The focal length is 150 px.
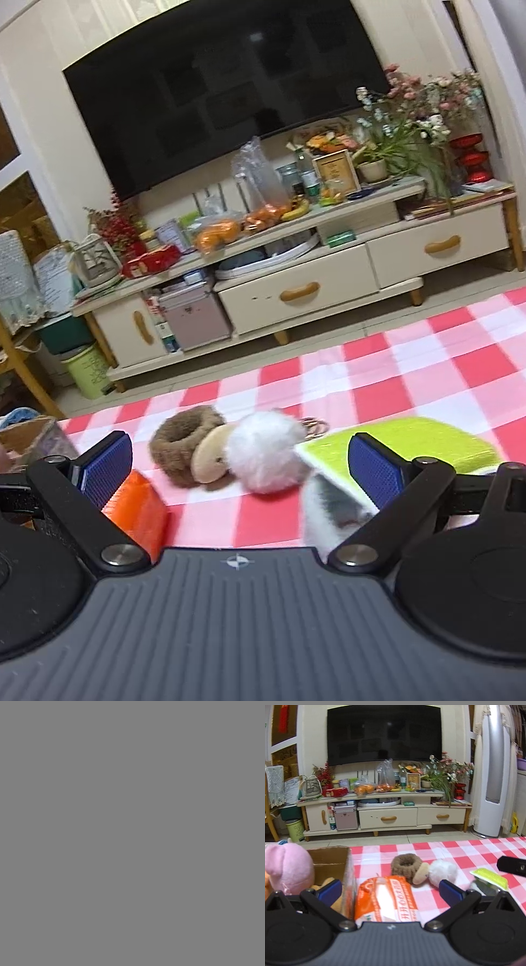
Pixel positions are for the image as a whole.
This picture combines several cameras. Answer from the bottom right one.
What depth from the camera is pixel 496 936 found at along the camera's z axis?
0.136 ft

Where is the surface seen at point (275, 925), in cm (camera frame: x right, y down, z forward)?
(-5.5, 4.0, 4.2)

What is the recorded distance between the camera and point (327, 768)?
131.5 cm

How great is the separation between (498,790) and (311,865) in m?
1.588

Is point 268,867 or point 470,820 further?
point 470,820

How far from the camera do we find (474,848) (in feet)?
1.500

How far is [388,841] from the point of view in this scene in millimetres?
1340

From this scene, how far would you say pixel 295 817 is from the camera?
1285mm

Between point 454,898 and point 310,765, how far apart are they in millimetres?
1754

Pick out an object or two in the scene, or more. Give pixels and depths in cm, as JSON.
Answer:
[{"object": "box", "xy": [332, 863], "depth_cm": 28.2}, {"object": "orange pack", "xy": [386, 897], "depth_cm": 19.7}]

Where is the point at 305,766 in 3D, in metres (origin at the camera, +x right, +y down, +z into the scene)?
(-0.983, -0.779, 1.311)

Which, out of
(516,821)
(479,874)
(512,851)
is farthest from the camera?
(516,821)

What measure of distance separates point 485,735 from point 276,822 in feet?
8.124

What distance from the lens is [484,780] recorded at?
1200mm

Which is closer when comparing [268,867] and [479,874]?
[268,867]

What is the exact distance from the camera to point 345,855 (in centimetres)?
27.6

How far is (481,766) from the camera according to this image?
1.158 meters

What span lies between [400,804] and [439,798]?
1.324 feet
